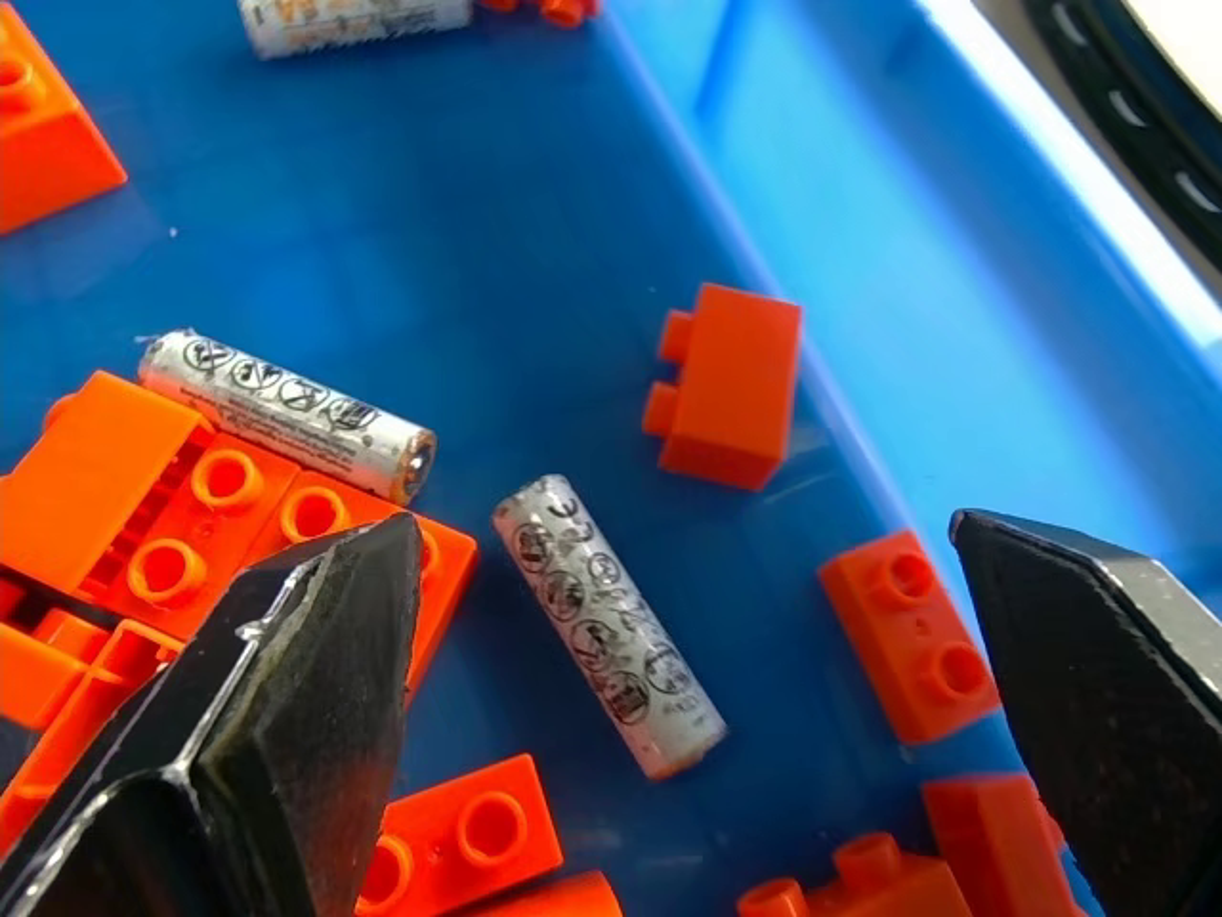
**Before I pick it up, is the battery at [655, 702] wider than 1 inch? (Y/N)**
N

